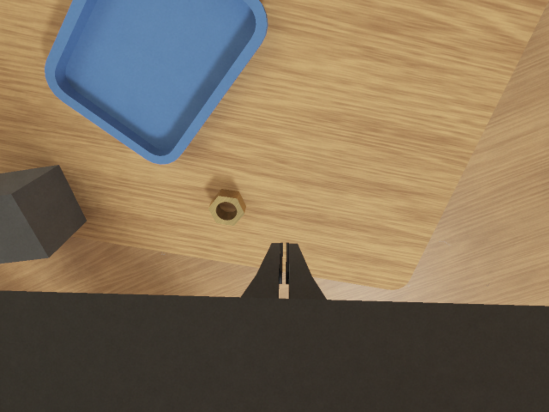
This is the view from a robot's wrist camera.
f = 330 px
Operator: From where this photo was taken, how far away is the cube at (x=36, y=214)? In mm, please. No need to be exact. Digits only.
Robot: 180
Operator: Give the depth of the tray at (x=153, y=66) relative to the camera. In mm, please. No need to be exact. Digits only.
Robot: 171
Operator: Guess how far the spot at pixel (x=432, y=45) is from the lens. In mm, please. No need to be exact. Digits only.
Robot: 165
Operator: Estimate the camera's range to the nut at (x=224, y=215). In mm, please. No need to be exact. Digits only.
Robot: 209
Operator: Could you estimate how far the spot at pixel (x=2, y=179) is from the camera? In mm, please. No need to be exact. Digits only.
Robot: 192
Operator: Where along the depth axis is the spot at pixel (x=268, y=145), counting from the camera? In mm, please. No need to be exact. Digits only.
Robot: 192
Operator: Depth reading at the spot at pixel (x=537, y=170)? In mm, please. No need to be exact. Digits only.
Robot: 196
